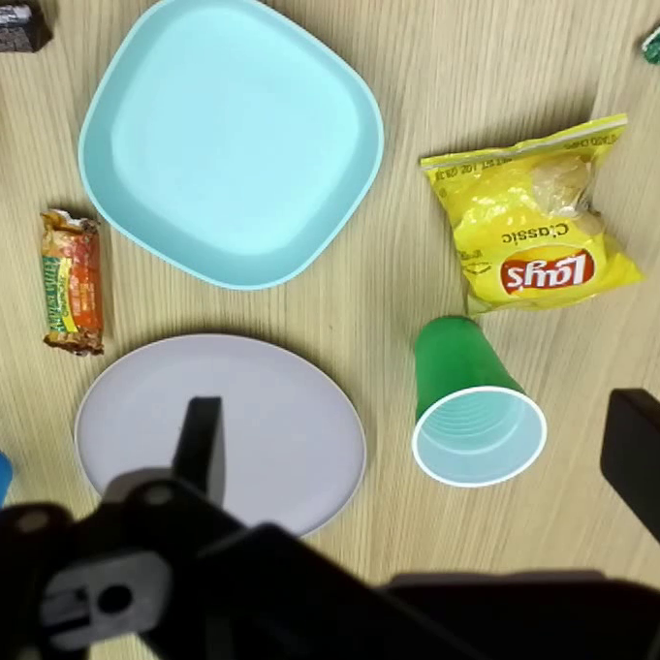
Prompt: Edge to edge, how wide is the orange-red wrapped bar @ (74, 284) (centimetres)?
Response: Approximately 4.3 centimetres

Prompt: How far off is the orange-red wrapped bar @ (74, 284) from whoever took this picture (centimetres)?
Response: Approximately 54.0 centimetres

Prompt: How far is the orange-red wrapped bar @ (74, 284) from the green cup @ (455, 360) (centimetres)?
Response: Approximately 29.1 centimetres

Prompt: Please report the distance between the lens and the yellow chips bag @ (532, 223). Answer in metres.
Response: Approximately 0.478 metres

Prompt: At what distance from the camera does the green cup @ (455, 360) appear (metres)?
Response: Approximately 0.524 metres

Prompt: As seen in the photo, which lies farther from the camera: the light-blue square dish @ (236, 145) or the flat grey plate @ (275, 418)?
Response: The flat grey plate

